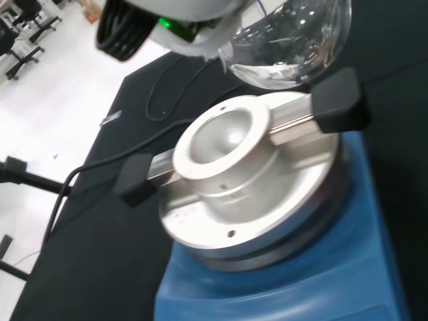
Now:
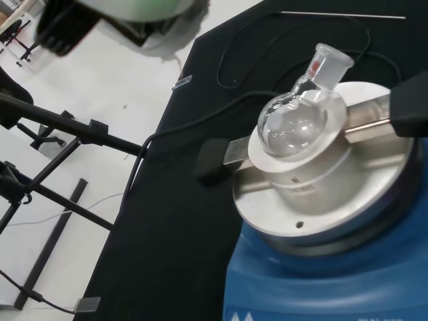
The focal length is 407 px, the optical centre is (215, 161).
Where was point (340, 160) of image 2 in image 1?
[268, 163]
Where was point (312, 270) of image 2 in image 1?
[247, 285]
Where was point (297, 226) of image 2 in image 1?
[229, 235]
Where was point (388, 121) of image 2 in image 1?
[312, 117]
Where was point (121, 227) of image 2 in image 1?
[40, 272]
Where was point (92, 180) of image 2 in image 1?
[19, 235]
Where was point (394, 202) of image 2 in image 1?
[325, 201]
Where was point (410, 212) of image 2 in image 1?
[342, 213]
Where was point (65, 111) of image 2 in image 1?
out of view
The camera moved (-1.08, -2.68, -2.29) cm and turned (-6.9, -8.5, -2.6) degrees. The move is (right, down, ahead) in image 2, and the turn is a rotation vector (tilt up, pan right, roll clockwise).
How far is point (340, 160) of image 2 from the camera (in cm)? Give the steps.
In image 1: (268, 163)
Lens distortion: small
Corrected for the turn = (268, 163) rotated by (6.9, 8.5, 2.6) degrees = (333, 117)
Disparity in y = 117 − 160 = -43 px
Pixels from centre = 117 − 161 = -44 px
Depth = (focal length × move down − pixels from centre × move ahead) / disparity = (407 × (-2.68) − (-44) × (-2.29)) / (-43) = (-1090.76 − 100.76) / (-43) = -1191.52 / (-43) = 27.7 cm
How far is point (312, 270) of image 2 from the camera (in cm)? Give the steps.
In image 1: (247, 285)
Lens distortion: small
Corrected for the turn = (247, 285) rotated by (6.9, 8.5, 2.6) degrees = (303, 238)
Disparity in y = 238 − 270 = -32 px
Pixels from centre = 238 − 161 = 77 px
Depth = (focal length × move down − pixels from centre × move ahead) / disparity = (407 × (-2.68) − 77 × (-2.29)) / (-32) = (-1090.76 − (-176.33)) / (-32) = -914.43 / (-32) = 28.6 cm
